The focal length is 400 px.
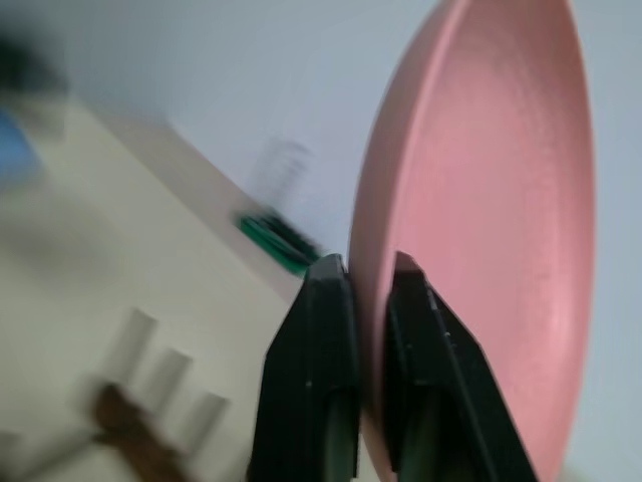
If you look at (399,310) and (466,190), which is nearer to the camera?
(399,310)

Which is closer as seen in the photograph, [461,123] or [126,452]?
[461,123]

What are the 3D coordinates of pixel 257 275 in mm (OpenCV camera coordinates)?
(-89, 52, 596)

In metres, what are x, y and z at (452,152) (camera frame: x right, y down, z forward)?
(0.046, -0.030, 0.134)

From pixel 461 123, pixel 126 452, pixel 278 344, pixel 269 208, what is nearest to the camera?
pixel 278 344

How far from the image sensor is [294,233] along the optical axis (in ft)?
2.547

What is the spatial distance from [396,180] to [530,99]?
128 mm

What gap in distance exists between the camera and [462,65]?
0.413 feet

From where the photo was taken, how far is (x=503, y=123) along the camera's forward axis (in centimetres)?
15.4

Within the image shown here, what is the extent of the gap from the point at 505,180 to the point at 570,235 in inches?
2.59

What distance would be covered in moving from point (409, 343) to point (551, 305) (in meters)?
0.170

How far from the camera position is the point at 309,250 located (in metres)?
0.746

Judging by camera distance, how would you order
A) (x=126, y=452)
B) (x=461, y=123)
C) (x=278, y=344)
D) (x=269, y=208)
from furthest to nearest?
1. (x=269, y=208)
2. (x=126, y=452)
3. (x=461, y=123)
4. (x=278, y=344)

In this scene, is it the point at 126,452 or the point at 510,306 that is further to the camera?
the point at 126,452

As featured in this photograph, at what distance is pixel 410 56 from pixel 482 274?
105mm

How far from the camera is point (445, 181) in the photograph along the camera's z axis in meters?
0.133

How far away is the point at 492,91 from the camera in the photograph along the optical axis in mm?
143

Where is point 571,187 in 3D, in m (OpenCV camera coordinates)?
(0.127, -0.027, 0.196)

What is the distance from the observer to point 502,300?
17.5 cm

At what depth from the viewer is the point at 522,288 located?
18.6 cm

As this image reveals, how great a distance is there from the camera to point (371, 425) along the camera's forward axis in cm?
7.0
